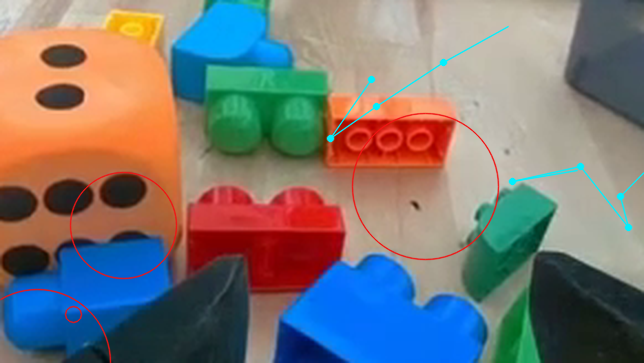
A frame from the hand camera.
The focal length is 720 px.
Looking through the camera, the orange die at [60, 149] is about 24.2 cm away.
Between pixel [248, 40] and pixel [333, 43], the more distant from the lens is pixel [333, 43].
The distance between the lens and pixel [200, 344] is 7.8 cm.
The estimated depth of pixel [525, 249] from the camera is 31.8 cm.
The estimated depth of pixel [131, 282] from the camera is 25.9 cm.
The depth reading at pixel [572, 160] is 40.0 cm.
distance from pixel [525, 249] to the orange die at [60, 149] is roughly 19.8 cm
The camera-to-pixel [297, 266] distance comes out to 29.8 cm.
